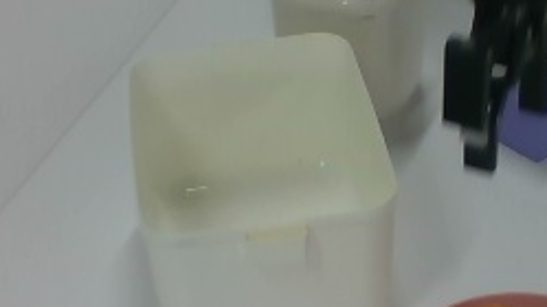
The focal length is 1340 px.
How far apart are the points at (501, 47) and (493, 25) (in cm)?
1.5
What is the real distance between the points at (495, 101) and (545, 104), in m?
0.099
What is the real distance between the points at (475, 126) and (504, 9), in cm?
7.3
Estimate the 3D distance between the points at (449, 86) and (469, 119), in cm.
2.4
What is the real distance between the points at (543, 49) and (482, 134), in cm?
8.8
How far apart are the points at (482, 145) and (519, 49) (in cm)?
6.6
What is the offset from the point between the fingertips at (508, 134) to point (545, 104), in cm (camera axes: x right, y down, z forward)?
2.9, -2.1, 2.0
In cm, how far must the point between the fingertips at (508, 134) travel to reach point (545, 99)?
4.2
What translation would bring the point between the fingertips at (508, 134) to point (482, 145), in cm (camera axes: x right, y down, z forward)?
-2.6, 0.7, -5.2
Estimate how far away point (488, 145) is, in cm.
86.0
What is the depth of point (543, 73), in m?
0.915
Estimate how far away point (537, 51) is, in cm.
91.2
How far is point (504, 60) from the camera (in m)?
0.844
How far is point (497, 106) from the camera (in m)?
0.842
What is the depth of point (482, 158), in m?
0.859
